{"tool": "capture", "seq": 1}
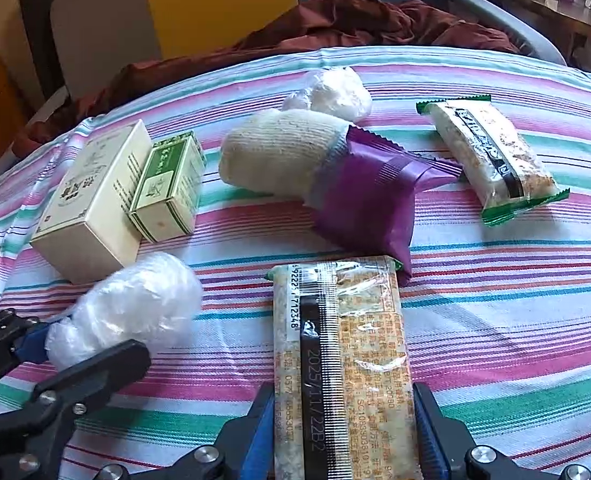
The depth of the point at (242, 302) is 15 centimetres.
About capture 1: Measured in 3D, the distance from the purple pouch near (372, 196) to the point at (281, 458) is 11 centimetres.
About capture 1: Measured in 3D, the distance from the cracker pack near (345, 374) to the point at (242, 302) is 7 centimetres.
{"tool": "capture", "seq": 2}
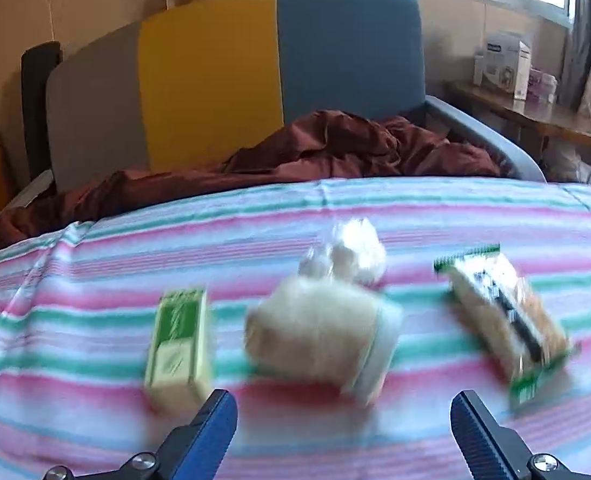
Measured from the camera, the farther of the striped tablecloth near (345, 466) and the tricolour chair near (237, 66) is the tricolour chair.
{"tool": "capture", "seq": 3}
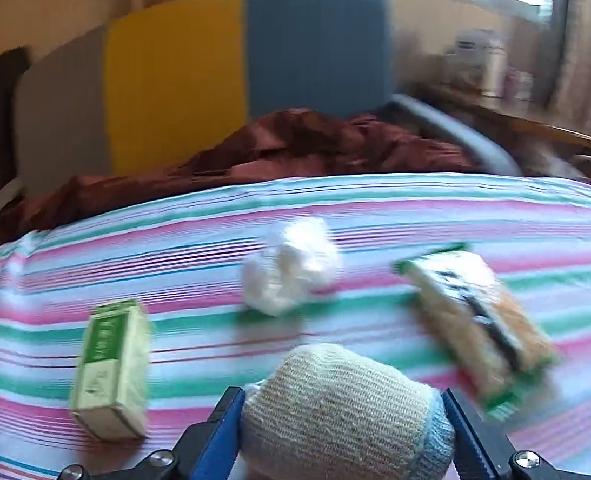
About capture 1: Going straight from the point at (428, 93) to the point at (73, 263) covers 28 centimetres.
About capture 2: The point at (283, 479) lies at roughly 12 centimetres from the camera.
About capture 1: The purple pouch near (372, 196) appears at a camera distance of 14 centimetres.
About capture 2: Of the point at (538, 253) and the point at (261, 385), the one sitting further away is the point at (538, 253).
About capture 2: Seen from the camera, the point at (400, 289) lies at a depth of 21 centimetres.
